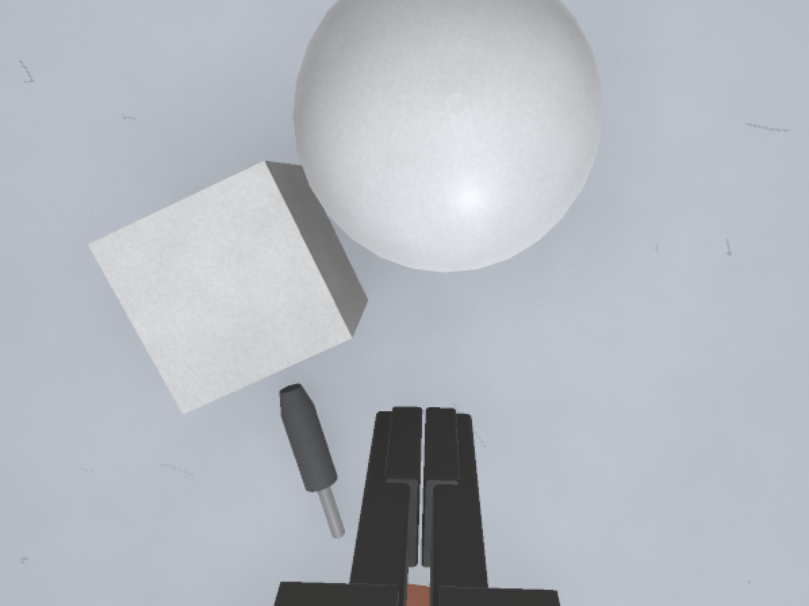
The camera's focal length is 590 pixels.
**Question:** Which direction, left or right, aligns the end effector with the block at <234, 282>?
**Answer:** Left

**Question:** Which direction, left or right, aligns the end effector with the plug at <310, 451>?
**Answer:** Left

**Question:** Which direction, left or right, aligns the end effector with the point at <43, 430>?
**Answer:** Left

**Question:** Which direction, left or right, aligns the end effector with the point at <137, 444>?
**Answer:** Left

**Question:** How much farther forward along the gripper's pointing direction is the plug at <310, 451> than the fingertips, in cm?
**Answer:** About 0.7 cm

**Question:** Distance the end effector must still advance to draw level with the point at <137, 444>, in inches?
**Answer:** About 0.6 in

